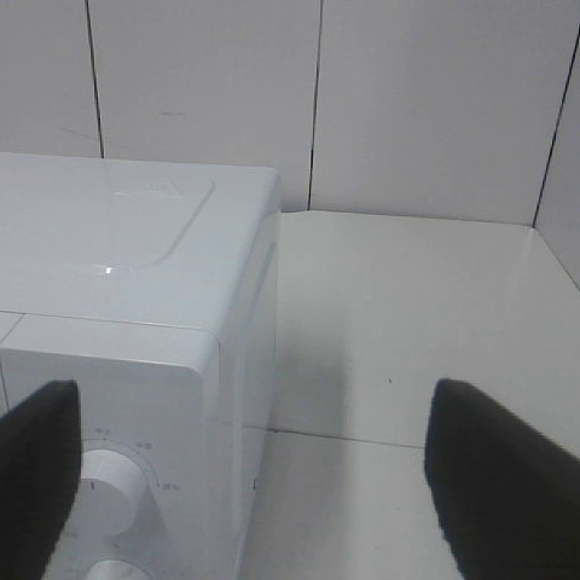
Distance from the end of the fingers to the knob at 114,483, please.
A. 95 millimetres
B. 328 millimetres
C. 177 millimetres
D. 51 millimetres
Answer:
C
